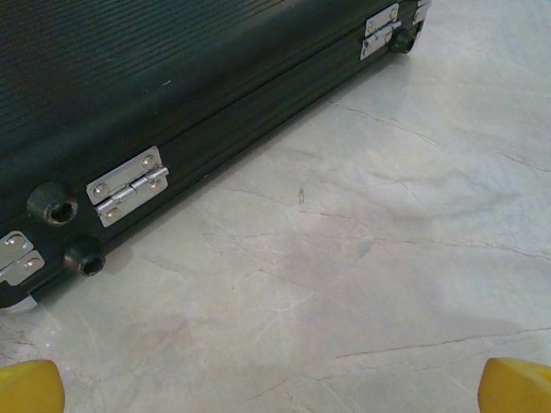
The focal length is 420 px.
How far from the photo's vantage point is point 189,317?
0.163 m

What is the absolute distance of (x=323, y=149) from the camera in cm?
22.9

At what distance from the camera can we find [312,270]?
0.178 meters

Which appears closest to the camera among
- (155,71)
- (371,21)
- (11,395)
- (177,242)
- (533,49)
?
(11,395)

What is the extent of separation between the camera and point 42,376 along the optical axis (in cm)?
8.4

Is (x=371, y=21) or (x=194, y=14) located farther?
(x=371, y=21)

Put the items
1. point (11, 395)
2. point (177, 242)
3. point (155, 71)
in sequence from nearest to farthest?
point (11, 395) → point (155, 71) → point (177, 242)

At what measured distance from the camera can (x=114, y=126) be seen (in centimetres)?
14.6

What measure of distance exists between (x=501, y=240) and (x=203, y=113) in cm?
14.2

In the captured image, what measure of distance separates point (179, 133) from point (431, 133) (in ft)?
0.475

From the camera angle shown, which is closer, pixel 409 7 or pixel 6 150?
pixel 6 150

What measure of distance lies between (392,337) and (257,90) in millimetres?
120

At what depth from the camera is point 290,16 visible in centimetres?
19.0

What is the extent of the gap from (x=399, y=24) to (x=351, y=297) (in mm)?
174

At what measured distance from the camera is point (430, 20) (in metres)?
0.330

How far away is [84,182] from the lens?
0.475ft

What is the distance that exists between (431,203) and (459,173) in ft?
0.091

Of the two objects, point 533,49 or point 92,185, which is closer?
point 92,185

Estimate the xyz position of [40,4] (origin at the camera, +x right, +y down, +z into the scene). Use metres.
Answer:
(-0.111, -0.095, 0.197)

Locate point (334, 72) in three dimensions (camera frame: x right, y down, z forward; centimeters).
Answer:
(3.3, -7.3, 23.3)

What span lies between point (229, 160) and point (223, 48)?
64 millimetres

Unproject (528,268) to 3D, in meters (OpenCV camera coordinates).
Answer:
(0.108, 0.026, 0.178)

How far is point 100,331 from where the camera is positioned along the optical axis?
0.523ft
